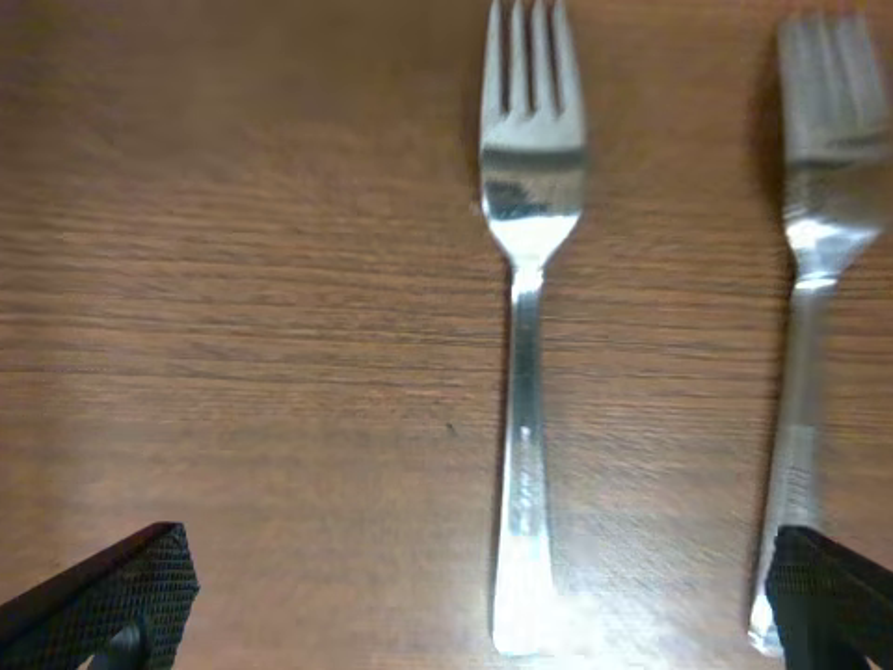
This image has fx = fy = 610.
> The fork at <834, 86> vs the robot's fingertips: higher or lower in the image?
higher
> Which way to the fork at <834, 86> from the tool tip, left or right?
right
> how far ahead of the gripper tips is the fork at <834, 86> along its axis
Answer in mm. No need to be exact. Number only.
104
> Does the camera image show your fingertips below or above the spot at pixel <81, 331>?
below
